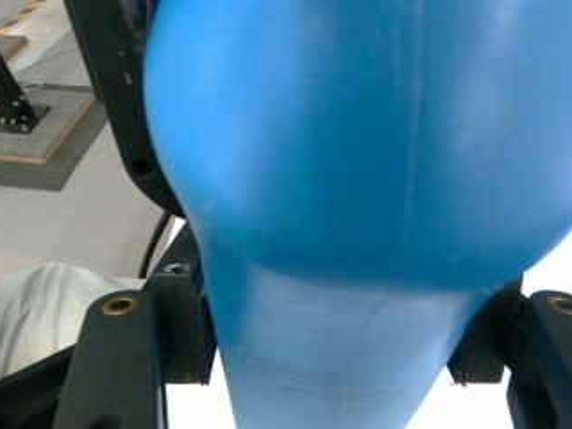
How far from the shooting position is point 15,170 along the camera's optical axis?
1.330 meters

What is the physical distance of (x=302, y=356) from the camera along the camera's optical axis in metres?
0.065

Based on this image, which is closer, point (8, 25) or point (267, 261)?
point (267, 261)

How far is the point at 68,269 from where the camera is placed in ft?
1.535

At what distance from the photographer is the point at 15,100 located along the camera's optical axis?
1.390 meters

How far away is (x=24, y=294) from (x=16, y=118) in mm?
1331

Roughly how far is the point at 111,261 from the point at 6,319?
755 mm

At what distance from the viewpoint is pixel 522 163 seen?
0.042 m

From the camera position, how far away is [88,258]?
1.106m

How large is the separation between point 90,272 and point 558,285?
1.567ft

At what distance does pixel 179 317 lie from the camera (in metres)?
0.075

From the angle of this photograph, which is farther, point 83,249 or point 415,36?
point 83,249

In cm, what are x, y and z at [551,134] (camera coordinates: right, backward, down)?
(2.9, -4.2, -0.9)

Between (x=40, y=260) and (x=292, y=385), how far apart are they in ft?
4.091

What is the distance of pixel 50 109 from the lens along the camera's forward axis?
1533mm

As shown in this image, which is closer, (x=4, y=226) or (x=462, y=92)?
(x=462, y=92)

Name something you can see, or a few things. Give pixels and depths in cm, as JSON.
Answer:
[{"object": "blue bottle", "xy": [378, 134], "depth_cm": 4.0}]

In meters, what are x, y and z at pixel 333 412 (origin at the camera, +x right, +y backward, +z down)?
(0.010, -0.081, 0.042)
